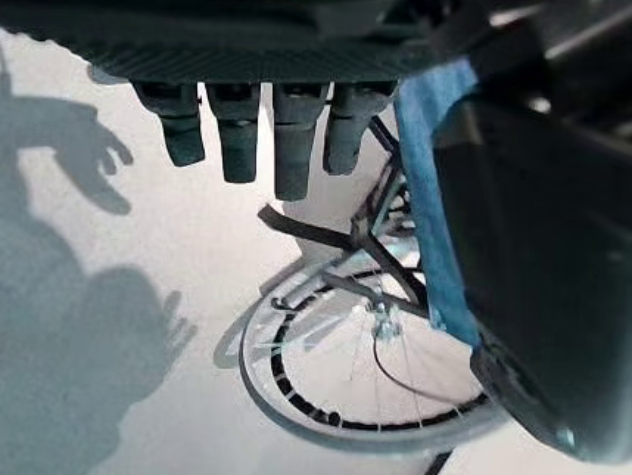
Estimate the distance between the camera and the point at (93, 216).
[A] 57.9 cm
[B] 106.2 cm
A

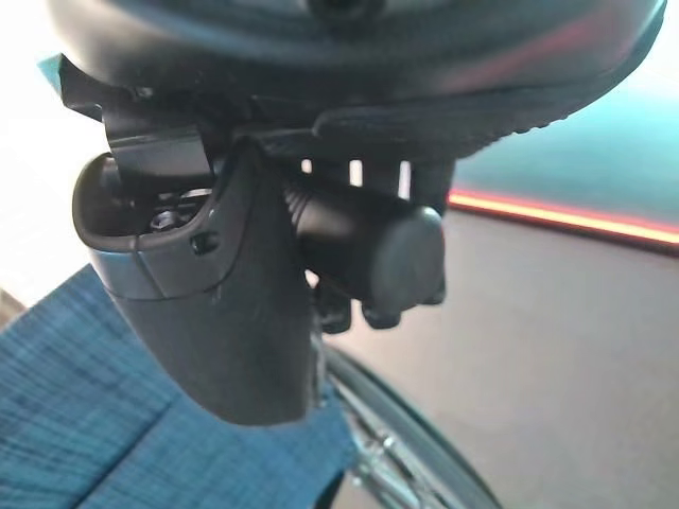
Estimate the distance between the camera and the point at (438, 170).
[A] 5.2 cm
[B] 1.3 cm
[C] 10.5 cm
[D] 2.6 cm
C

